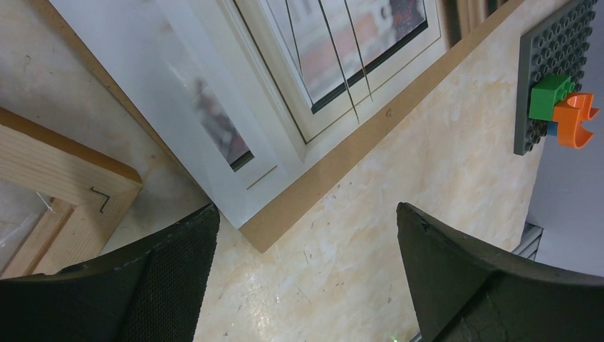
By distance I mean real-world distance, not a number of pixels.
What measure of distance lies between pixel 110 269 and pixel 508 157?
377mm

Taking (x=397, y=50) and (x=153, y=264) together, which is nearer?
(x=153, y=264)

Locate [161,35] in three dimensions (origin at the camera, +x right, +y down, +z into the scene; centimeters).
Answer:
(-5.4, -5.0, 11.3)

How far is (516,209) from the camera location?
0.399 meters

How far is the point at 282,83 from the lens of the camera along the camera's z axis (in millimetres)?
148

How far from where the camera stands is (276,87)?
5.78 inches

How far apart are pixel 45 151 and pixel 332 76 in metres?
0.126

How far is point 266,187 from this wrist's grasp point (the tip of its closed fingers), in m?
0.027

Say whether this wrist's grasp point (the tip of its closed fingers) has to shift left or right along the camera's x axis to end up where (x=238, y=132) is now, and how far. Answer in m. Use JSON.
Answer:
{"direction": "left", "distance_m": 0.031}

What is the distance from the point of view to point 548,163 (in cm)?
44.6

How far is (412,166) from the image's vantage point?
237 millimetres

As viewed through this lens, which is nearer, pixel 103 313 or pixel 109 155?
pixel 103 313

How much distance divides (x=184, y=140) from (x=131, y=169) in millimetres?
24

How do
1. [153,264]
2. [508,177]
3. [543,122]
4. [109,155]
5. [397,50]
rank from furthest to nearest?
[508,177] → [543,122] → [397,50] → [109,155] → [153,264]

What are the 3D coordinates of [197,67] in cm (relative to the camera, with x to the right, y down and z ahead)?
(-4.4, -4.2, 12.3)

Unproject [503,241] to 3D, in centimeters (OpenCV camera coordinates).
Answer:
(26.3, 9.5, 40.7)

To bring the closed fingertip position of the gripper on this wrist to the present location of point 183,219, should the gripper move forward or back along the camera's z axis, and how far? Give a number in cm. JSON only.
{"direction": "back", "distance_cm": 3.1}

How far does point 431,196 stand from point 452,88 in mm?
91

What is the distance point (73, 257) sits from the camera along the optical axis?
0.106 m

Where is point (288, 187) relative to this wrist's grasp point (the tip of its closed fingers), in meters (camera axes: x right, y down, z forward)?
(-0.010, -0.010, 0.021)

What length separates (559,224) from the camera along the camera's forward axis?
1.520 feet

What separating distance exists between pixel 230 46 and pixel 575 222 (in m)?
0.545

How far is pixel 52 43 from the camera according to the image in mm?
101

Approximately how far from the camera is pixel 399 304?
29.4 centimetres

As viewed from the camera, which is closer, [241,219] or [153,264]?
[153,264]

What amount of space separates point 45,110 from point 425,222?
14.1 centimetres

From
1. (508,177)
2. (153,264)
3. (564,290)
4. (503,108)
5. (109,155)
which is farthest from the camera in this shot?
(508,177)
